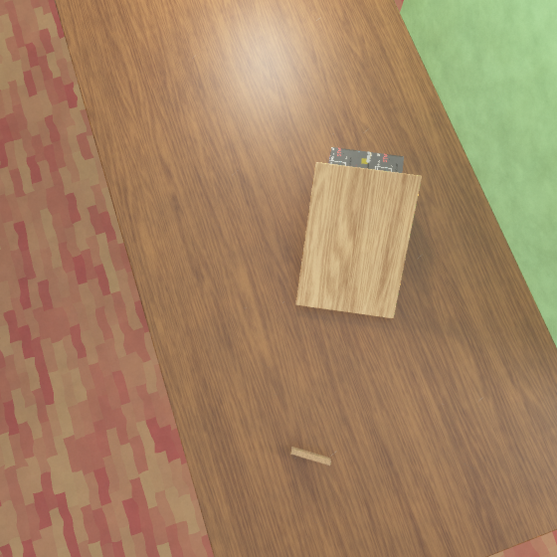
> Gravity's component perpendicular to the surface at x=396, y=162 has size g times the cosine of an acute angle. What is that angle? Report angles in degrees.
0
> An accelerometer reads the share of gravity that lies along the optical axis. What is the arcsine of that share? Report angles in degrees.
77
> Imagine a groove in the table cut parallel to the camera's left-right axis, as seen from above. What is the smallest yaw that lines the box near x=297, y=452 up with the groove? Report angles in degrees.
16
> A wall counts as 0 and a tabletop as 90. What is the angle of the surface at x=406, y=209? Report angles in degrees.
62
